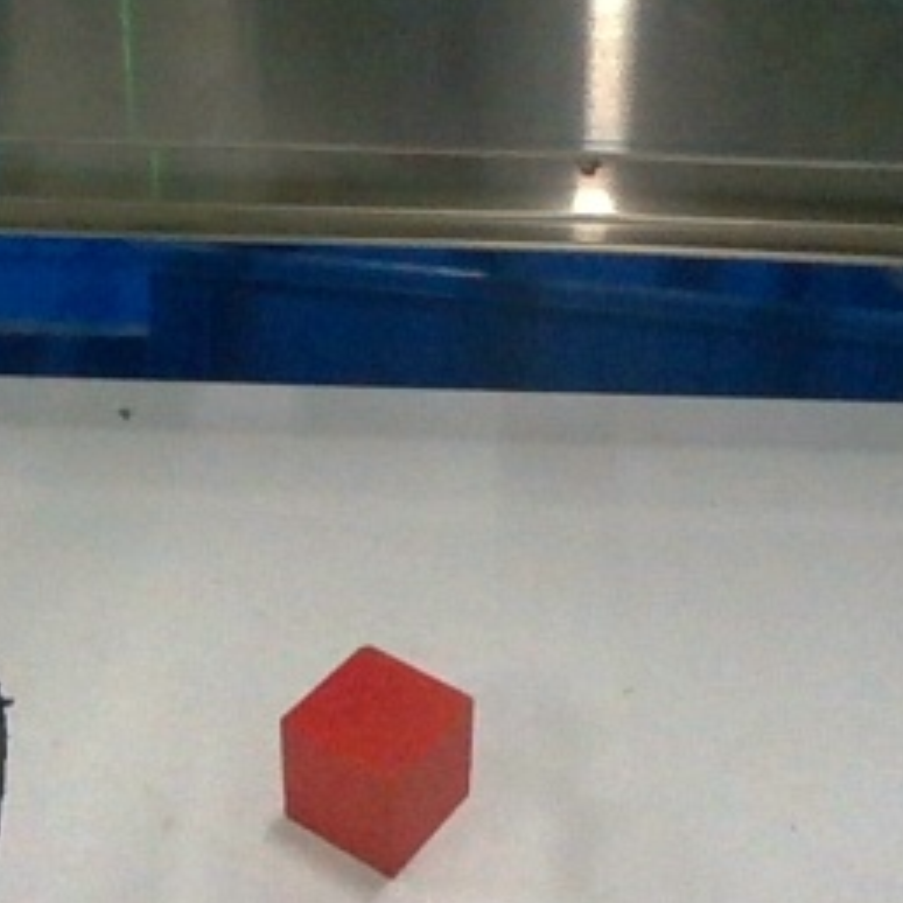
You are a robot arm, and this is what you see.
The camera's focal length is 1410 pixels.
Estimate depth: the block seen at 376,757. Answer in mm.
334 millimeters.
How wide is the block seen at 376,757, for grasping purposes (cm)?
4.7 centimeters.
